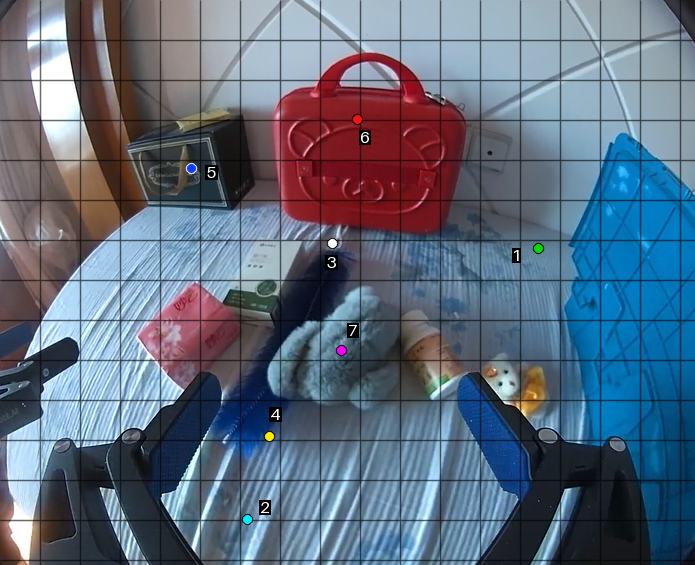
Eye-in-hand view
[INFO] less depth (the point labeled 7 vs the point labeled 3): the point labeled 7
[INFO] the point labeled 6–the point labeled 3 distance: 21 cm
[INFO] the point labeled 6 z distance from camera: 35 cm
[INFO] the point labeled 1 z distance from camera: 50 cm
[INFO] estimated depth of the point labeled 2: 21 cm
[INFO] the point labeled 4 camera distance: 27 cm
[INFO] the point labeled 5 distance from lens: 48 cm
